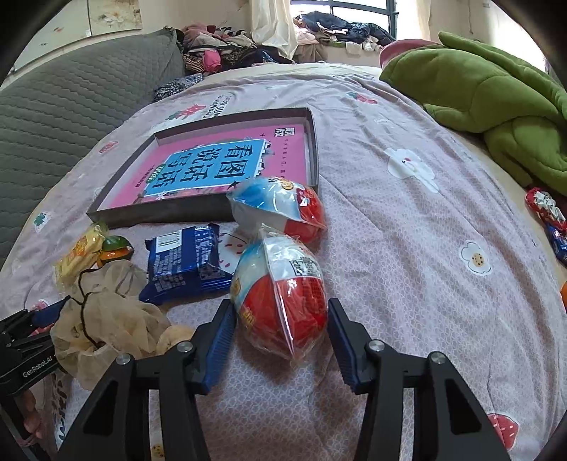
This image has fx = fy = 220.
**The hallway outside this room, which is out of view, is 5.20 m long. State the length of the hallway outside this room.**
The hallway is 5.20 m long.

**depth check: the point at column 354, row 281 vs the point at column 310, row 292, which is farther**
The point at column 354, row 281.

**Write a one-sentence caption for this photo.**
A black gripper reaches toward a shiny plastic-wrapped package on a bed scattered with small items.

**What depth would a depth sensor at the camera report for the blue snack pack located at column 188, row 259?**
Approximately 136 mm.

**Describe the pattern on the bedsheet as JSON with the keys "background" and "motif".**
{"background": "pale greyish lilac", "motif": "scattered small flowers"}

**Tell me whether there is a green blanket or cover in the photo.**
Yes, there is a bunched-up green one at the upper right.

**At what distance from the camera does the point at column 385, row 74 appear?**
Approximately 469 mm.

